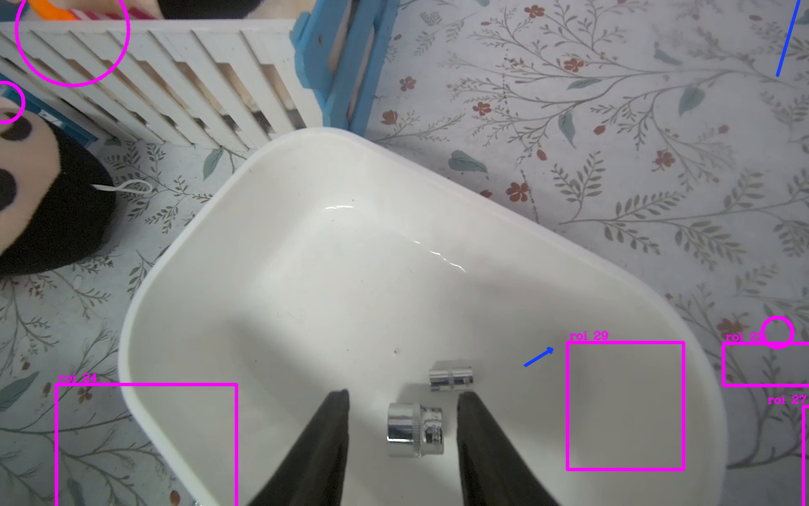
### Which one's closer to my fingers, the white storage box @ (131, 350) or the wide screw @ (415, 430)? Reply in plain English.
The wide screw.

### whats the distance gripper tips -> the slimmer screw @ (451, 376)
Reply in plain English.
About 8.3 centimeters from the slimmer screw @ (451, 376).

